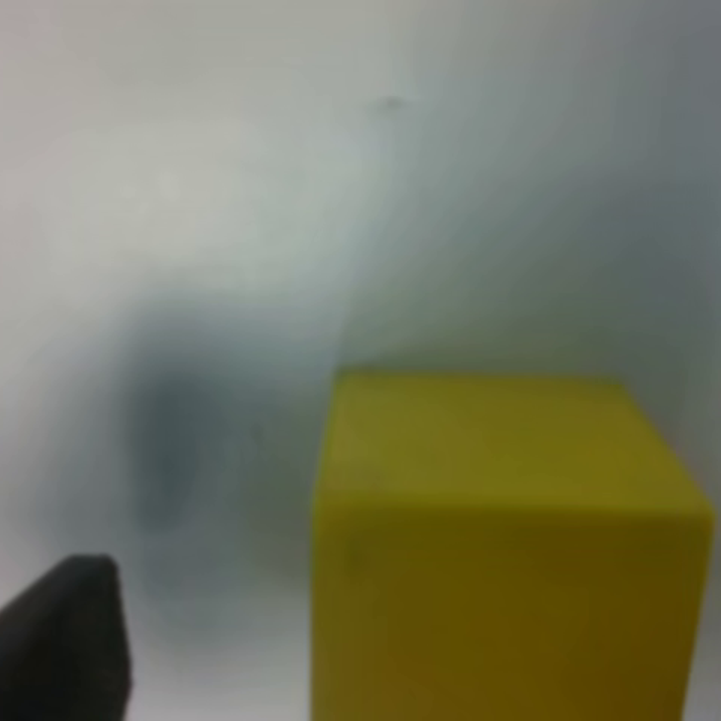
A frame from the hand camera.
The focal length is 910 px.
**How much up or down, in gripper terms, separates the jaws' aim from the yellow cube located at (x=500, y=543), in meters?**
0.022 m up

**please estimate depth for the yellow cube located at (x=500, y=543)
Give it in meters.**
0.091 m

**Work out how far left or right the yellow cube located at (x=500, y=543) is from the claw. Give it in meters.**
0.008 m to the right

